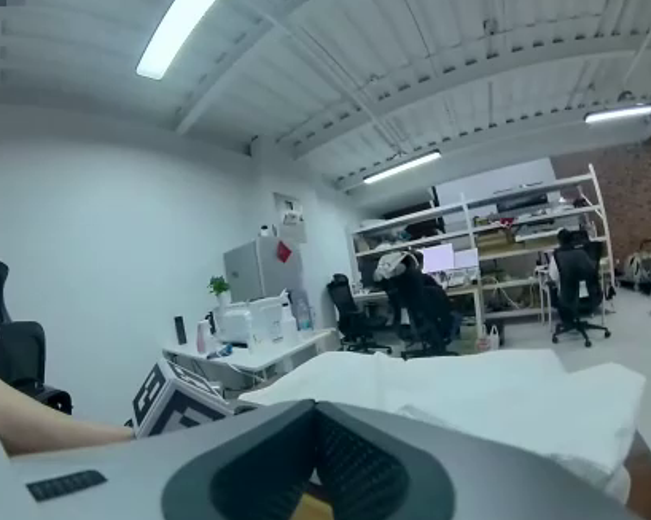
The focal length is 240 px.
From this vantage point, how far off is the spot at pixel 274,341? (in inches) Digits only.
51.7
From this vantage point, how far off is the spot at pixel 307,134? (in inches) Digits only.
112.3
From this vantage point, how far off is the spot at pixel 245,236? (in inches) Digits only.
95.7
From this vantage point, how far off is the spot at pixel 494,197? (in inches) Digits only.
120.5
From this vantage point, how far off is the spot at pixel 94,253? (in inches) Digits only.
50.3
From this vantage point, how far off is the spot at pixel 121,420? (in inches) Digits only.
44.5
